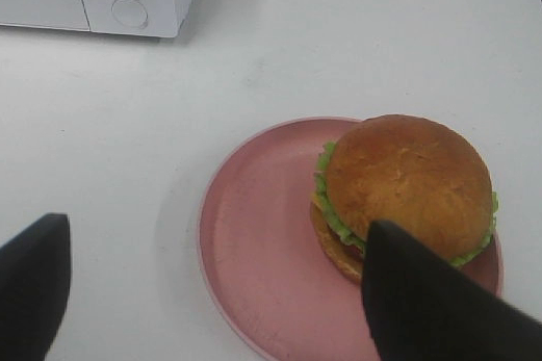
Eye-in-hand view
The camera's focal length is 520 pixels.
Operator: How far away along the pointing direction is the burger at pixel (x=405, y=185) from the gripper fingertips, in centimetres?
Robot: Still 16.9 centimetres.
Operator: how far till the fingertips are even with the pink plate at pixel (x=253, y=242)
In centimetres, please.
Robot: The pink plate at pixel (x=253, y=242) is 22.7 centimetres ahead.
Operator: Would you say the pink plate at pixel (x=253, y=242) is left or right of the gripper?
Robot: Right, judging by the image.
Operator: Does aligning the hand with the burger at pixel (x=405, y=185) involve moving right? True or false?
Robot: true
